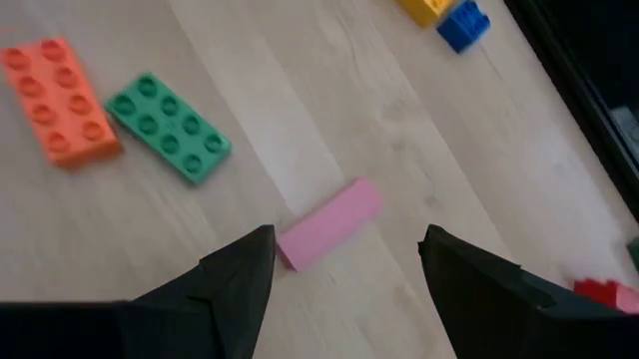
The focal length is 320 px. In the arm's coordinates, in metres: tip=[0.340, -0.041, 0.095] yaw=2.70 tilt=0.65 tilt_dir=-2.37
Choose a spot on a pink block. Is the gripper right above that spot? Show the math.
Pink block: at (326, 227)
Spot straight below the gripper: (299, 246)
Error right in the image ≈ 0.018 m
Error up in the image ≈ 0.013 m
Image right, in the arm's axes = (cos(yaw), sin(yaw)) = (cos(2.70), sin(2.70)) = (-0.904, 0.427)
Image up, in the arm's axes = (-sin(yaw), cos(yaw)) = (-0.427, -0.904)
Move = error right × image right + error up × image up = 0.018 × (-0.904, 0.427) + 0.013 × (-0.427, -0.904) = (-0.022, -0.004) m
New position = tip + move = (0.340, -0.041) + (-0.022, -0.004) = (0.318, -0.045) m
Length of the move = √((-0.022)² + (-0.004)²) = 0.022 m
Lined up (within 0.02 m)? 0.022 ≥ 0.02, so no
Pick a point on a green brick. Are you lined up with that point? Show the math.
Green brick: at (154, 114)
Spot straight below the gripper: (299, 246)
Error right in the image ≈ -0.086 m
Error up in the image ≈ 0.070 m
Image right, in the arm's axes = (cos(yaw), sin(yaw)) = (cos(2.70), sin(2.70)) = (-0.904, 0.427)
Image up, in the arm's axes = (-sin(yaw), cos(yaw)) = (-0.427, -0.904)
Move = error right × image right + error up × image up = -0.086 × (-0.904, 0.427) + 0.070 × (-0.427, -0.904) = (0.048, -0.100) m
New position = tip + move = (0.340, -0.041) + (0.048, -0.100) = (0.388, -0.141) m
Length of the move = √(0.048² + (-0.100)²) = 0.111 m
Lined up (within 0.02 m)? 0.111 ≥ 0.02, so no
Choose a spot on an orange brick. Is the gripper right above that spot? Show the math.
Orange brick: at (43, 69)
Spot straight below the gripper: (299, 246)
Error right in the image ≈ -0.140 m
Error up in the image ≈ 0.088 m
Image right, in the arm's axes = (cos(yaw), sin(yaw)) = (cos(2.70), sin(2.70)) = (-0.904, 0.427)
Image up, in the arm's axes = (-sin(yaw), cos(yaw)) = (-0.427, -0.904)
Move = error right × image right + error up × image up = -0.140 × (-0.904, 0.427) + 0.088 × (-0.427, -0.904) = (0.089, -0.139) m
New position = tip + move = (0.340, -0.041) + (0.089, -0.139) = (0.429, -0.180) m
Length of the move = √(0.089² + (-0.139)²) = 0.165 m
Lined up (within 0.02 m)? 0.165 ≥ 0.02, so no
